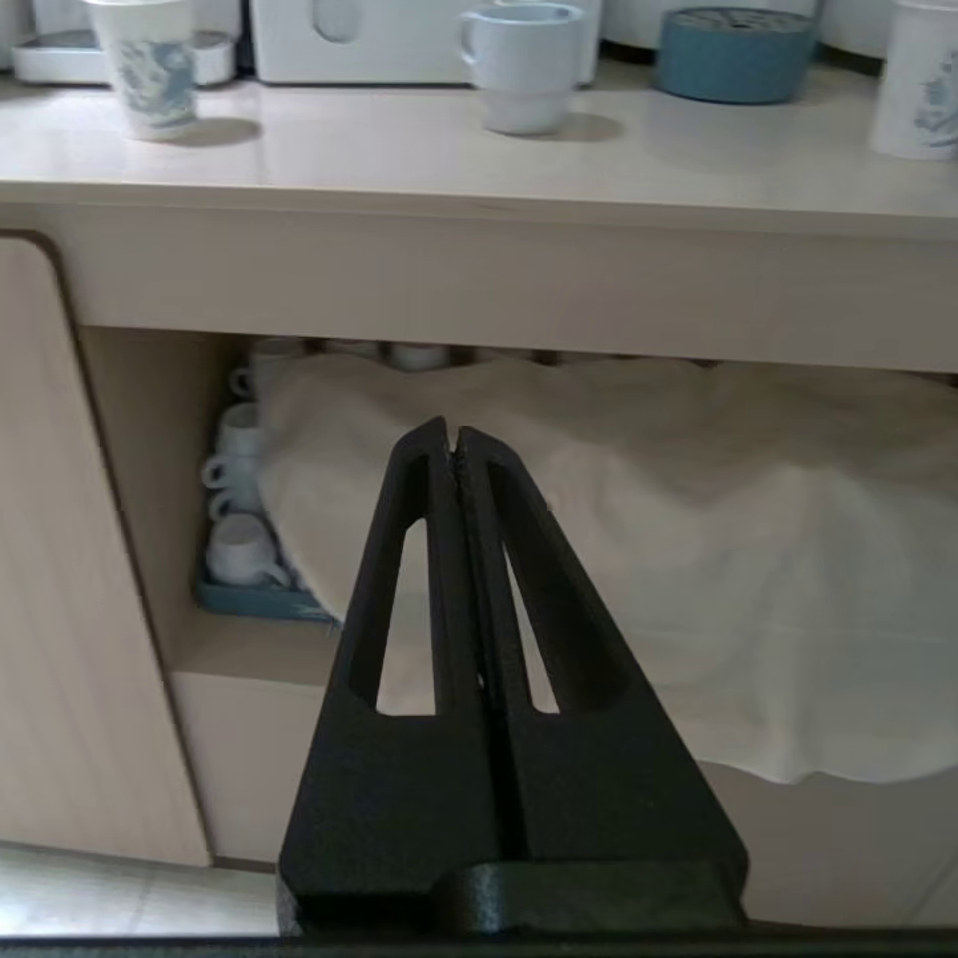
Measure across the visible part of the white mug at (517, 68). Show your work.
True size ≈ 7.6 cm
Edges: (467, 68), (578, 68)
Size in the image = 578 - 467 = 111 px
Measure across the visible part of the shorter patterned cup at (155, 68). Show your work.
True size ≈ 5.8 cm
Edges: (108, 70), (195, 68)
Size in the image = sqrt((195 - 108)^2 + (70 - 68)^2) = 87 px
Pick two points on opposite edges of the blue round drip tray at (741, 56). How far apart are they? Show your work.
True size ≈ 11.6 cm
Edges: (658, 53), (812, 59)
Size in the image = sqrt((812 - 658)^2 + (59 - 53)^2) = 154 px
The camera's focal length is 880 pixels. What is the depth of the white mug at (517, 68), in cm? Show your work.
Depth = focal length * true size / size in the image = 880 * 7.6 / 111 = 60.3 cm
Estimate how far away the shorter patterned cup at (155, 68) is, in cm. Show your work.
Depth = focal length * true size / size in the image = 880 * 5.8 / 87 = 58.7 cm
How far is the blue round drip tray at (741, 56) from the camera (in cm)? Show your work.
Depth = focal length * true size / size in the image = 880 * 11.6 / 154 = 66.3 cm
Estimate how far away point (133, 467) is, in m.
0.75
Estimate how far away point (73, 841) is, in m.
1.09
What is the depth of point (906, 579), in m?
0.79
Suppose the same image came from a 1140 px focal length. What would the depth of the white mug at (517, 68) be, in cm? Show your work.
Depth = focal length * true size / size in the image = 1140 * 7.6 / 111 = 78.1 cm
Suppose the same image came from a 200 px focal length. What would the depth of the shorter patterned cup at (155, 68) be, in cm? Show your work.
Depth = focal length * true size / size in the image = 200 * 5.8 / 87 = 13.3 cm
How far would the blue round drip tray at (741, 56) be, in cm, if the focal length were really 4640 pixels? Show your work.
Depth = focal length * true size / size in the image = 4640 * 11.6 / 154 = 349.5 cm
